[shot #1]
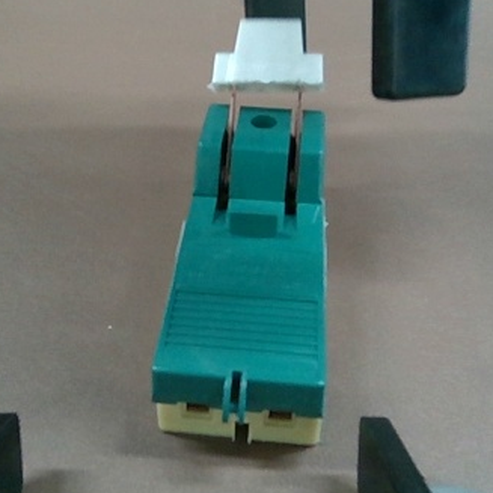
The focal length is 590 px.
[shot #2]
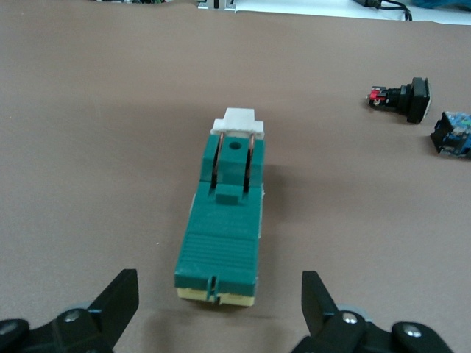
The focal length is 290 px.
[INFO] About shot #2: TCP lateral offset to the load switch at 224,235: 0.3 cm to the right.
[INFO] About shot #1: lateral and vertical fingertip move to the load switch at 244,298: 1.5 cm to the right, then 4.3 cm up.
